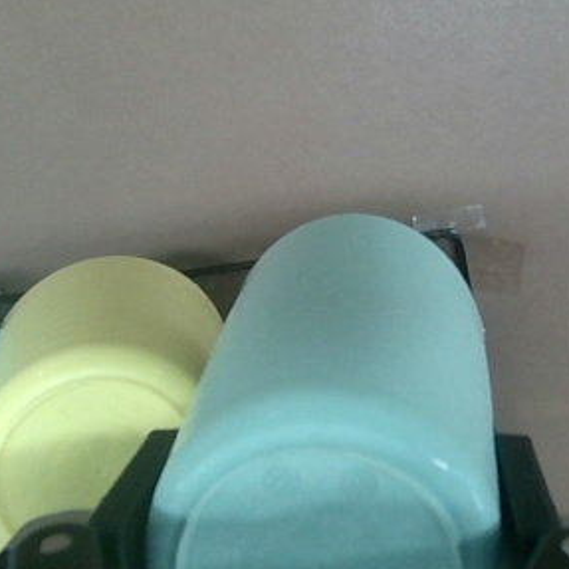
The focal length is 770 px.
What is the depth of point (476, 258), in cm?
33.0
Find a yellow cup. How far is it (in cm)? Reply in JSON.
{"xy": [84, 407], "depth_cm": 18.6}
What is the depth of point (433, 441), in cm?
12.1
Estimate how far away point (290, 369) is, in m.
0.134
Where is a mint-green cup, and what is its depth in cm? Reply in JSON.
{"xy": [332, 407], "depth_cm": 12.2}
